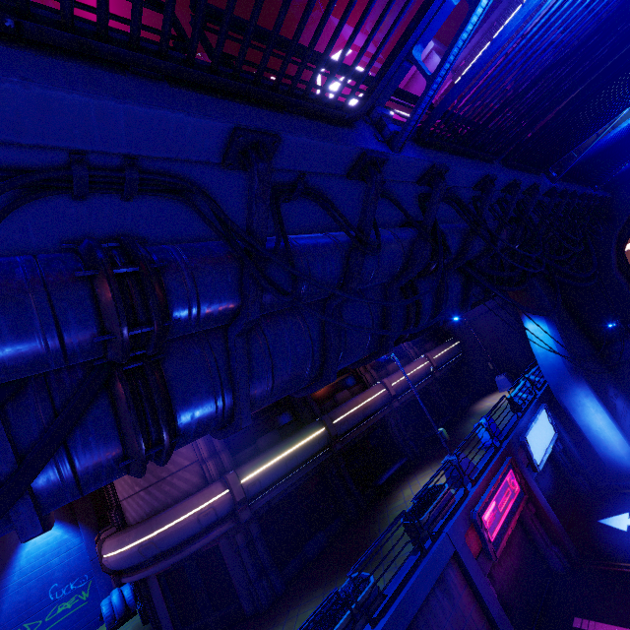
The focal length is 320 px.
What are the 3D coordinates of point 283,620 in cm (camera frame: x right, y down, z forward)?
(-103, 989, 1019)

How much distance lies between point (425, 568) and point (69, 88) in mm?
11692

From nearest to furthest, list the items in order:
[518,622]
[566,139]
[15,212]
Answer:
[15,212]
[566,139]
[518,622]

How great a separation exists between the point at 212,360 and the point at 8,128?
246cm

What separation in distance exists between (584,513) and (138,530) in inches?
744

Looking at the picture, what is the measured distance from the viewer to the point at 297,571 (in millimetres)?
12617

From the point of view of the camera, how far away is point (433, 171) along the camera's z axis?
4.34 m

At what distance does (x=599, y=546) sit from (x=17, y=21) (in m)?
19.8

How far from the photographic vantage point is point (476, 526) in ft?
33.0

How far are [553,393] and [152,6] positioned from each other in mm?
20873

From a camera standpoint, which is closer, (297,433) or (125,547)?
(125,547)

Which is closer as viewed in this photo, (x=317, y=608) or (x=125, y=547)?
(x=317, y=608)

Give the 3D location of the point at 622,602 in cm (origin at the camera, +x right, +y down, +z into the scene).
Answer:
(993, 929, 1016)

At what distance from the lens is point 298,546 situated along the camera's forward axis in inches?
523

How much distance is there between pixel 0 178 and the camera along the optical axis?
1.94 meters

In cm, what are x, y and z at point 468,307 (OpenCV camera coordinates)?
(386, -19, 795)

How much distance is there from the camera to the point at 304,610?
10.1 meters

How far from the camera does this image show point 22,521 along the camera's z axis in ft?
7.99

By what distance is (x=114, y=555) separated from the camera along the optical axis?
441 inches

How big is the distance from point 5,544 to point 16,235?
25.3 meters

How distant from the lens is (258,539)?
1224 cm

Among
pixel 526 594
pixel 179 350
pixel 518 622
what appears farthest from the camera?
pixel 526 594

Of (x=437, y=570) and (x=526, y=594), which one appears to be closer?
(x=437, y=570)
